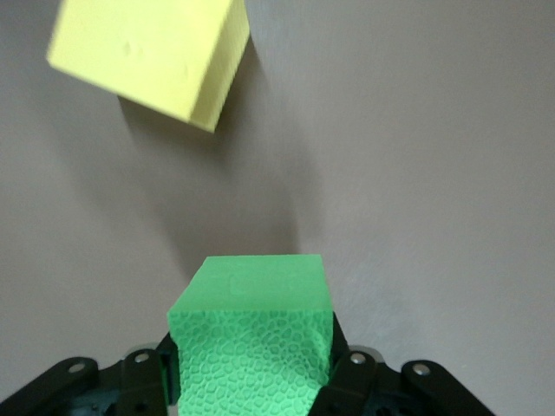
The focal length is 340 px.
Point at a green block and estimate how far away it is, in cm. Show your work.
Location: (251, 321)
Opposite edges: (171, 335), (331, 335)
Size in the image = 331 - 171 = 160 px
True size ≈ 5.7 cm
Distance = focal length * true size / size in the image = 340 * 5.7 / 160 = 12.1 cm
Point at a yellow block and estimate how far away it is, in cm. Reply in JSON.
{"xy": [168, 55], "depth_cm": 13.6}
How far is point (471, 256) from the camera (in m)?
0.21
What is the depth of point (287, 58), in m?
0.19
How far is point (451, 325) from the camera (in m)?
0.22
